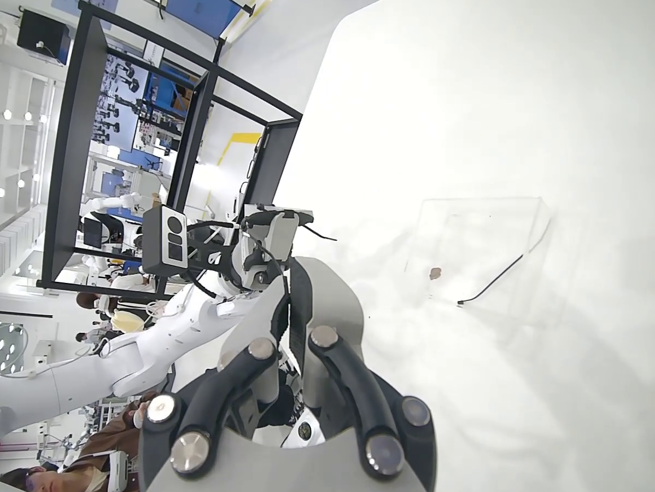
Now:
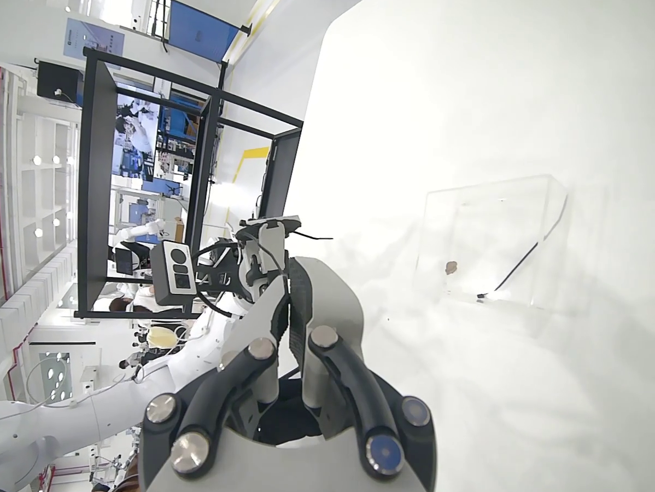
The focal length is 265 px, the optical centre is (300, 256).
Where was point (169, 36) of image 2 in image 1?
[167, 3]
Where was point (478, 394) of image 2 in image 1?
[448, 393]
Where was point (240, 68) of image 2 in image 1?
[237, 47]
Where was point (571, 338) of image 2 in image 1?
[540, 348]
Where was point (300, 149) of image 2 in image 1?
[298, 141]
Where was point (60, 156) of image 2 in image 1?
[33, 113]
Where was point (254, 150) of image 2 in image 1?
[244, 135]
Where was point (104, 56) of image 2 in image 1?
[100, 12]
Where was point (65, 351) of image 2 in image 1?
[19, 322]
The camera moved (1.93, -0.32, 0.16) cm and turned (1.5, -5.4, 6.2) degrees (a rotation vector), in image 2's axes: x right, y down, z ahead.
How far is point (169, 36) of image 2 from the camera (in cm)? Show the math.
In image 1: (167, 3)
Lens distortion: too large to triangulate
Depth by eye ≈ 299.0 cm
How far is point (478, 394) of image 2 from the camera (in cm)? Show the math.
In image 1: (448, 393)
Lens distortion: too large to triangulate
Depth by eye ≈ 22.5 cm
